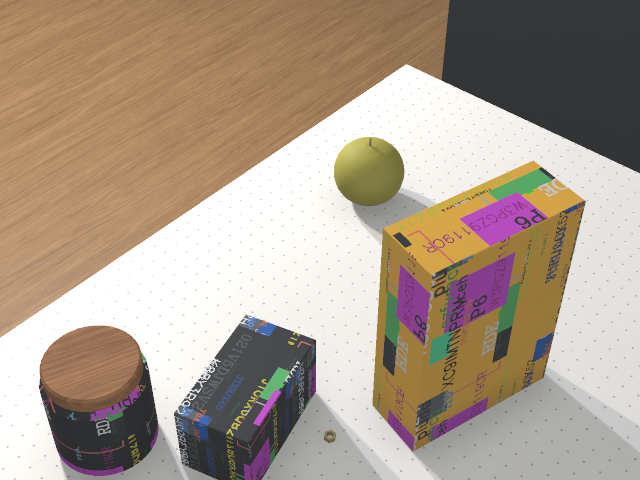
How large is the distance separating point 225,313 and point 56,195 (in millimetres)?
1244

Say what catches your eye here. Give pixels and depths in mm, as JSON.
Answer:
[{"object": "box", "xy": [471, 300], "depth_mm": 778}]

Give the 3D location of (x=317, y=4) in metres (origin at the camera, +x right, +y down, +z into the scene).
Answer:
(-0.007, -0.629, 2.709)

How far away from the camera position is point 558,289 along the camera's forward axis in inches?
33.35

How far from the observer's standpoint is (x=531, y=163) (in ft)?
2.688

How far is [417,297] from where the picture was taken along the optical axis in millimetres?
758

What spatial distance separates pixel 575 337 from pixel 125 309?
1.432 feet

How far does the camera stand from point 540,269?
0.810 metres

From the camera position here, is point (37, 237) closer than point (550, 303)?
No

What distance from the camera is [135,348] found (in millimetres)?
825

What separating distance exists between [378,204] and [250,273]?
0.532 ft

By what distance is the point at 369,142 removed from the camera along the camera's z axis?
3.507 feet

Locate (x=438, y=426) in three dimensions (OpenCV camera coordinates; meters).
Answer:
(0.102, 0.160, 0.872)

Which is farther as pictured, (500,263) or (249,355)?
(249,355)

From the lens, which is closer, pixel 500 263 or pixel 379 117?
pixel 500 263

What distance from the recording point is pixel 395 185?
3.530ft

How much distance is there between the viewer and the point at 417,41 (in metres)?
2.577

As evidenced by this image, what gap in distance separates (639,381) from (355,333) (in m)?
0.266
